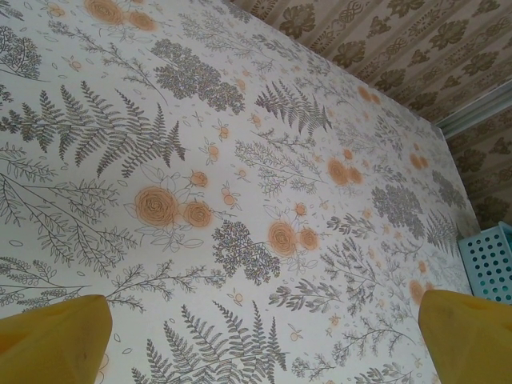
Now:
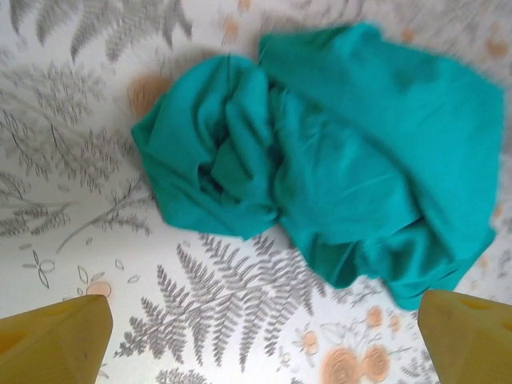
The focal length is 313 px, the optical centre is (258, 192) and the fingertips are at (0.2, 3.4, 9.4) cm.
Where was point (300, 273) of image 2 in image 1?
[264, 348]
